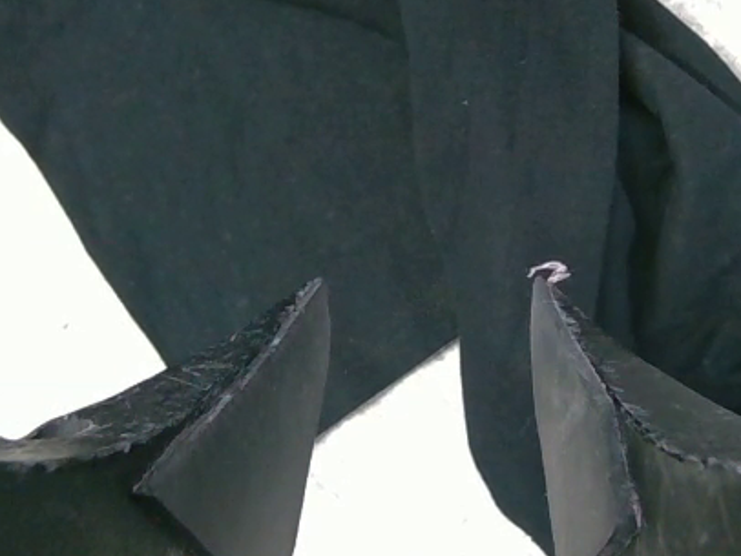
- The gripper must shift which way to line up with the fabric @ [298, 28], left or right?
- Left.
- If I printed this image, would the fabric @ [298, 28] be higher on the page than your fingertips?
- Yes.
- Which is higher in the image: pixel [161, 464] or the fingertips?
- The fingertips.
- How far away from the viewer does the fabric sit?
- 27.5 cm.
